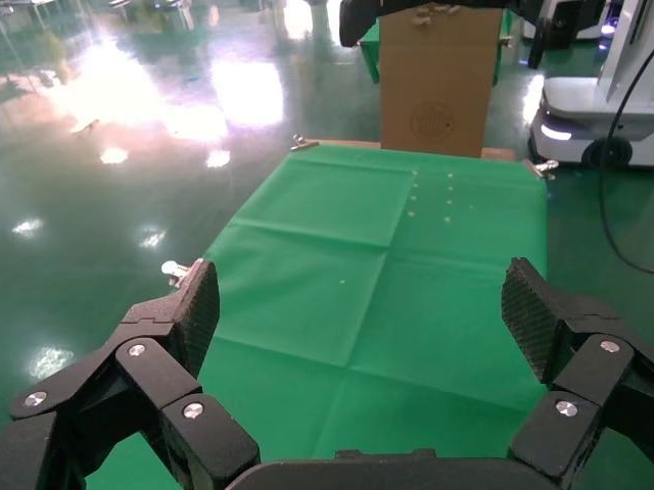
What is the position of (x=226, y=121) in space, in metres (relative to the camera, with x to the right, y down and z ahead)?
(-0.603, -0.739, 2.681)

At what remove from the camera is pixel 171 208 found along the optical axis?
2.051 m

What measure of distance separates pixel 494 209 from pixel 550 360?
78.9cm

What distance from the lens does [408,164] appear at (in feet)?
3.245

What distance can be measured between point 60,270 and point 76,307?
9.34 inches

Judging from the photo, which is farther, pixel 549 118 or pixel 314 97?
pixel 314 97

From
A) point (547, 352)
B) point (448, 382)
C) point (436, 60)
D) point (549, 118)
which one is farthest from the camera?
point (549, 118)

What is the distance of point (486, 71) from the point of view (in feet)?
4.730

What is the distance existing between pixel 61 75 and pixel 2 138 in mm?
1012

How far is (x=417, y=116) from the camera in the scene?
1.594 metres

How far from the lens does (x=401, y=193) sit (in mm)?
910

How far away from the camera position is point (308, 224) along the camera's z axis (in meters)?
0.840

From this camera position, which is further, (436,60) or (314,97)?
(314,97)

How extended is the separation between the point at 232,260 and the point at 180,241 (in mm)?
1207

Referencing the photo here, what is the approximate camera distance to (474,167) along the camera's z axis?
978 millimetres

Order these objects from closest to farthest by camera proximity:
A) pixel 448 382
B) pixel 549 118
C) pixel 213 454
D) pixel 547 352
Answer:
1. pixel 213 454
2. pixel 547 352
3. pixel 448 382
4. pixel 549 118

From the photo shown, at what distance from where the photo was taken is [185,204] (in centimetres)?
207.6

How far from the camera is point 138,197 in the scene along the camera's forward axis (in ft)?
6.971

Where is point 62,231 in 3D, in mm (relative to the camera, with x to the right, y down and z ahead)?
(-1148, -60, 1934)

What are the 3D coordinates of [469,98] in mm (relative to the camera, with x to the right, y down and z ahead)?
(487, -501, 1514)

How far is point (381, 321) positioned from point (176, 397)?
0.594 meters

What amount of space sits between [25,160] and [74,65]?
1499 mm

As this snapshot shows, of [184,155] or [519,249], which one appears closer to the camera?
[519,249]
